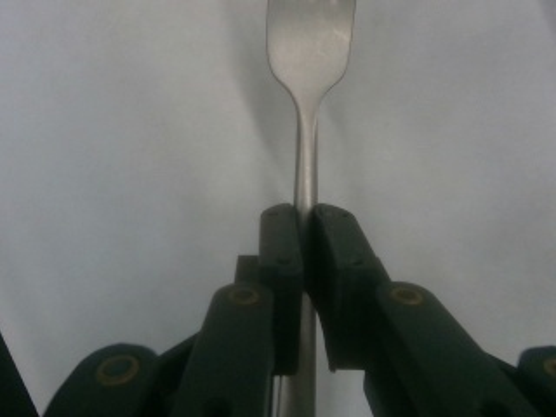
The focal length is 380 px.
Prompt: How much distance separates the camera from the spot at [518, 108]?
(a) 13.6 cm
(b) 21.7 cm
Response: a

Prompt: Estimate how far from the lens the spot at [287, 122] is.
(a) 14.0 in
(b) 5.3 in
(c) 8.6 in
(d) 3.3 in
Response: b

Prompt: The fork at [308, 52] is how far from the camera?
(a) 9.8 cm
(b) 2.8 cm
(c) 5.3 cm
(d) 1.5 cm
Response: a

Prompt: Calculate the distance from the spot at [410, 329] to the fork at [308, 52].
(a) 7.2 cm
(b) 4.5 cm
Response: a

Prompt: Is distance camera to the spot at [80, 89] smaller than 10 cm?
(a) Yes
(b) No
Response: b

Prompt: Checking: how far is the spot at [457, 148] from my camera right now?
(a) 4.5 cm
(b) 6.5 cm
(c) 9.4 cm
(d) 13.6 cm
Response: d

